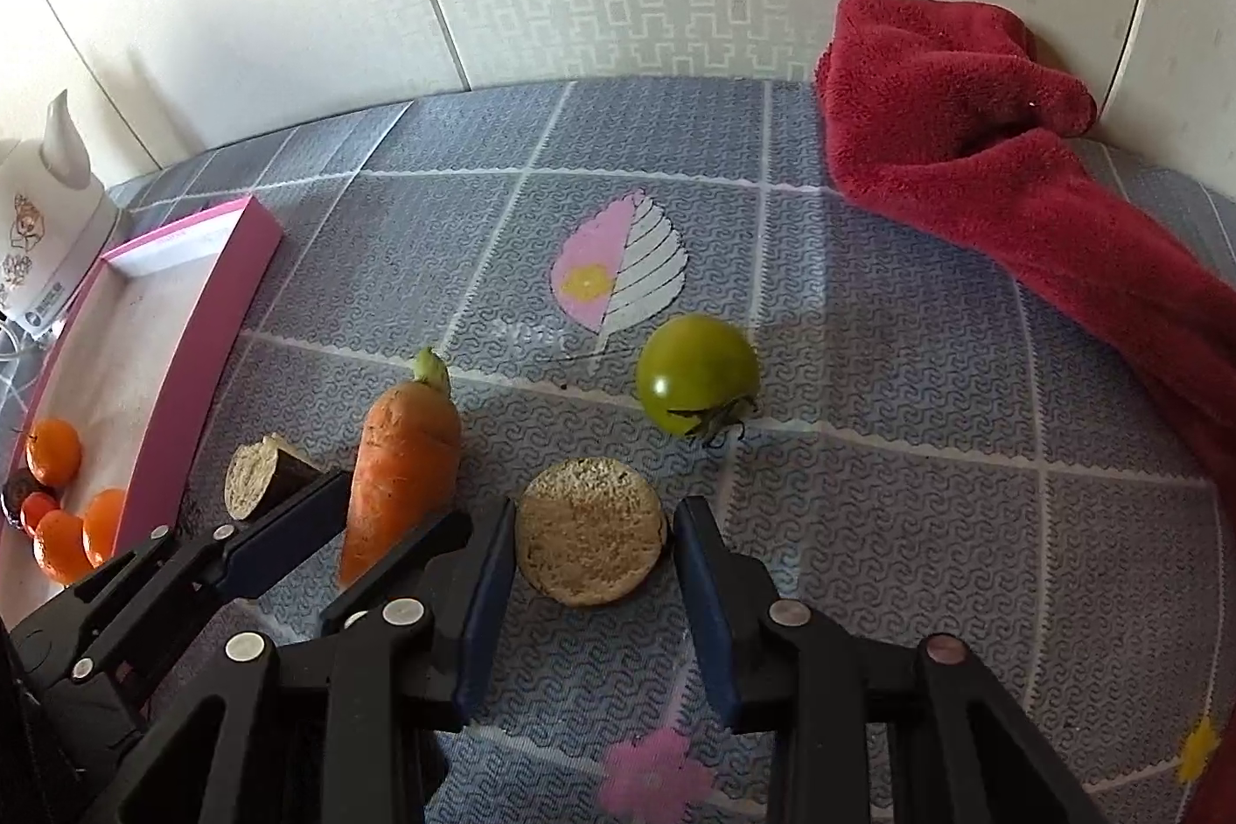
In this photo, the way the red towel at (1043, 212) must go, left or right, to reach the green tomato at (698, 382) is left.
the on-screen vertical direction for getting the green tomato at (698, 382) to the red towel at (1043, 212) is up
